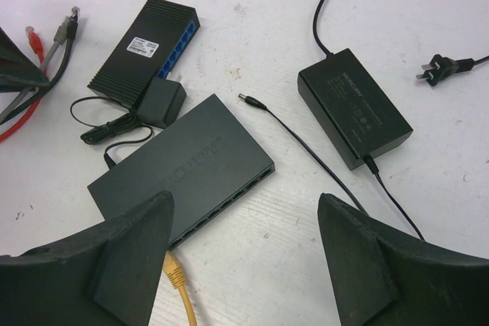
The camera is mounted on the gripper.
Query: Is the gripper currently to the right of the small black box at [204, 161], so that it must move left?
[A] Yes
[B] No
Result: [A]
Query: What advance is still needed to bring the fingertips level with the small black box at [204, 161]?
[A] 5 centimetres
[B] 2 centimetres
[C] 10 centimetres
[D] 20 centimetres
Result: [C]
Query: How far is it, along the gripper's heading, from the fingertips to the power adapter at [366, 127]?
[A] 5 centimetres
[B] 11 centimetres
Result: [B]
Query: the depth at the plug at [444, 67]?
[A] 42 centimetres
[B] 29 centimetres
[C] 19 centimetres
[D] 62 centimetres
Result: [B]
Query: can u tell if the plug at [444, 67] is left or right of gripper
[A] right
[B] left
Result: [A]
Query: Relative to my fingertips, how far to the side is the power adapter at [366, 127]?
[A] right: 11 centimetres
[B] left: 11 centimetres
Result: [A]
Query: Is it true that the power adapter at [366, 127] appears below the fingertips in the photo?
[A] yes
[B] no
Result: [B]
